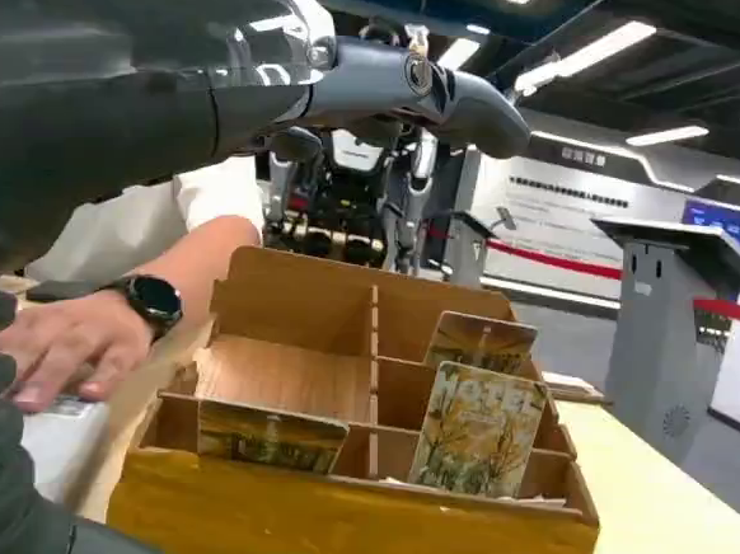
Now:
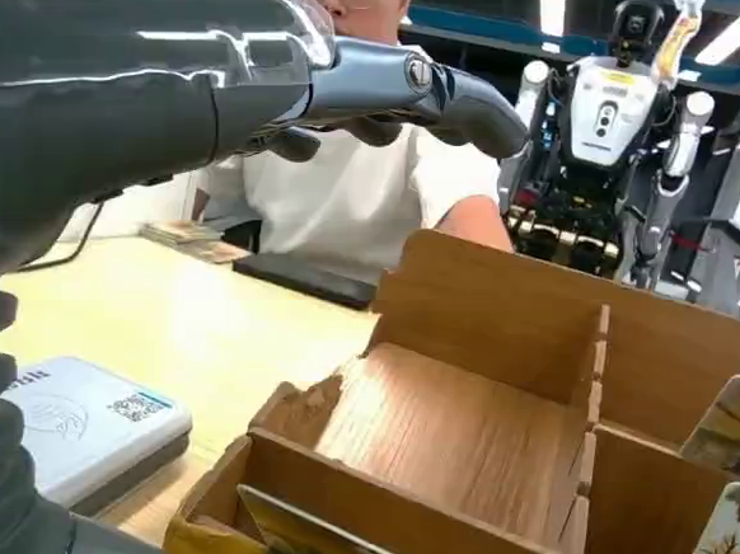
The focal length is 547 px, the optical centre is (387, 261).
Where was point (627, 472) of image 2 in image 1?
[396, 380]
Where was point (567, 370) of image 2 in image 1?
[354, 330]
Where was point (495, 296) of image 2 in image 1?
[301, 288]
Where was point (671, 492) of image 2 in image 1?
[421, 386]
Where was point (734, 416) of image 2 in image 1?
[446, 335]
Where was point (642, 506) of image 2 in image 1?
[407, 399]
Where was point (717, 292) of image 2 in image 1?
[464, 273]
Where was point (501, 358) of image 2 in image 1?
[310, 332]
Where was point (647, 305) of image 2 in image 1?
[400, 282]
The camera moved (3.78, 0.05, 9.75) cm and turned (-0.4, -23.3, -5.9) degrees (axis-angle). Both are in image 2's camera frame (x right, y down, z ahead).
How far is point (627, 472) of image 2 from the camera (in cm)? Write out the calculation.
In image 1: (396, 380)
Lens distortion: small
Corrected for the turn = (396, 380) rotated by (0.4, 23.3, 5.9) degrees = (619, 399)
Shift in y = 399 - 472 = -73 px
Pixels from centre = 399 - 261 = 138 px
Depth = (focal length * move down - pixels from centre * move ahead) / shift = (547 * 0.05 - 138 * 9.75) / (-73) = (27.35 - 1345.5) / (-73) = -1318.15 / (-73) = 18.1 cm
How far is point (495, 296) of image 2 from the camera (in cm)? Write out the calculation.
In image 1: (301, 288)
Lens distortion: small
Corrected for the turn = (301, 288) rotated by (0.4, 23.3, 5.9) degrees = (524, 287)
Shift in x = 524 - 495 = 29 px
Pixels from centre = 524 - 387 = 137 px
Depth = (focal length * move right - pixels from centre * move ahead) / shift = (547 * 3.78 - 137 * 9.75) / 29 = (2067.66 - 1335.75) / 29 = 731.91 / 29 = 25.2 cm
